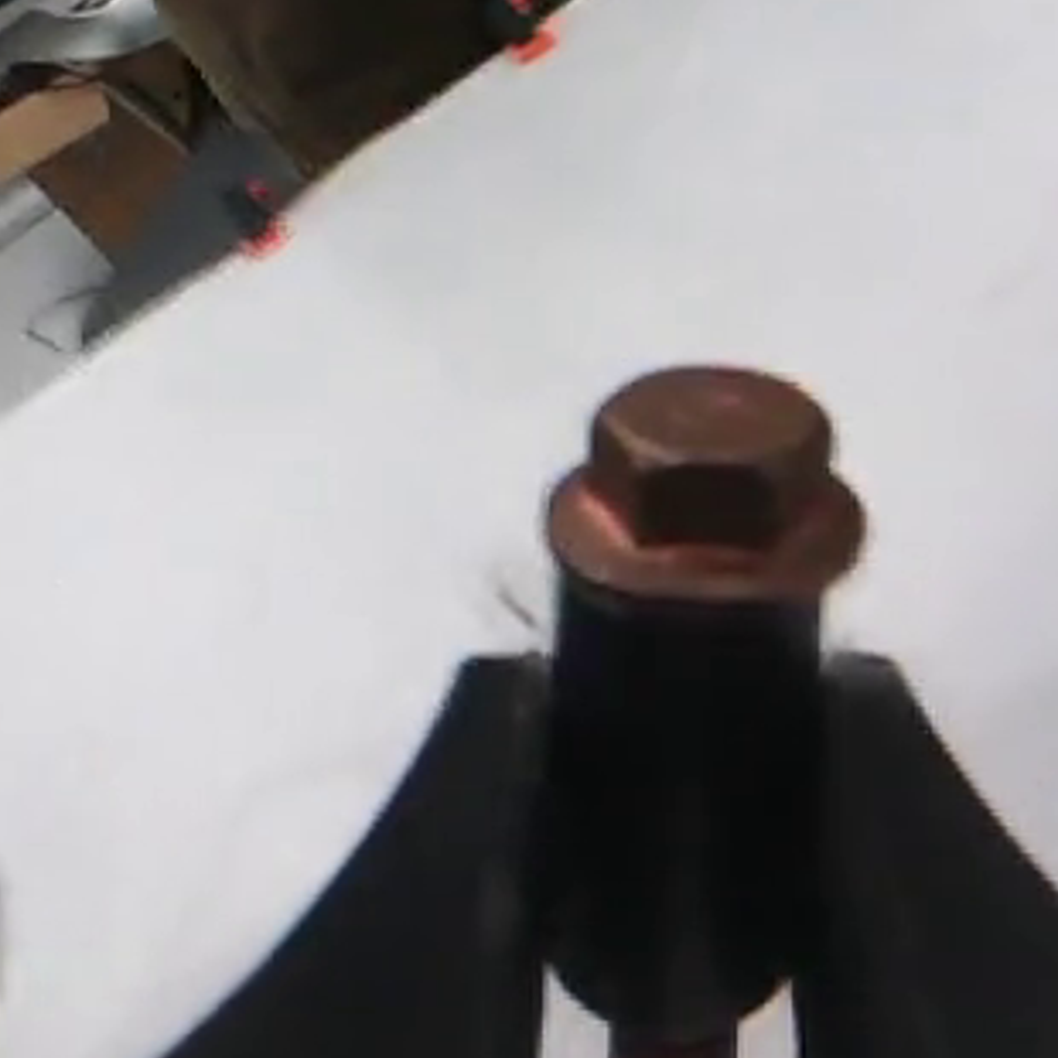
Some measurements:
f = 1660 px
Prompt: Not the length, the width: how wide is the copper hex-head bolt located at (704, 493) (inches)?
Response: 0.7 inches.

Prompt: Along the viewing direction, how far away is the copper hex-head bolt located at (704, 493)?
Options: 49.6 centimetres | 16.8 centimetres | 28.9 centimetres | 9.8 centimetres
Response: 9.8 centimetres

